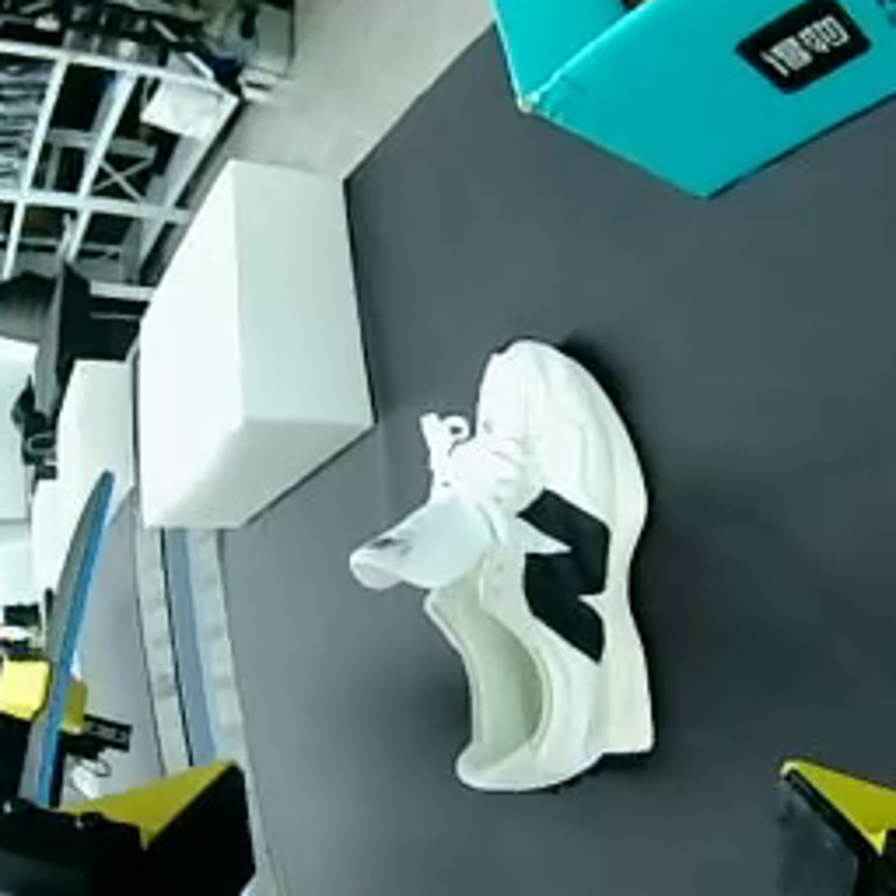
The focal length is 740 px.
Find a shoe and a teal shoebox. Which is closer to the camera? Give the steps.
Shoe: at (519, 540), depth ≈ 43.3 cm
Teal shoebox: at (806, 5), depth ≈ 25.8 cm
Depths: 25.8 < 43.3
Answer: teal shoebox
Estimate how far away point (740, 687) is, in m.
0.41
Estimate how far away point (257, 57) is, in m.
2.73
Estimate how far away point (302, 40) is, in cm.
275.0
